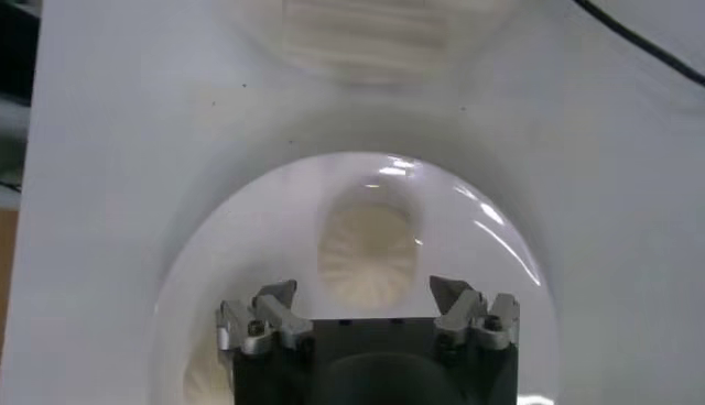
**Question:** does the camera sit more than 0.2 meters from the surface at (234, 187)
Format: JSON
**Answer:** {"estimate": true}

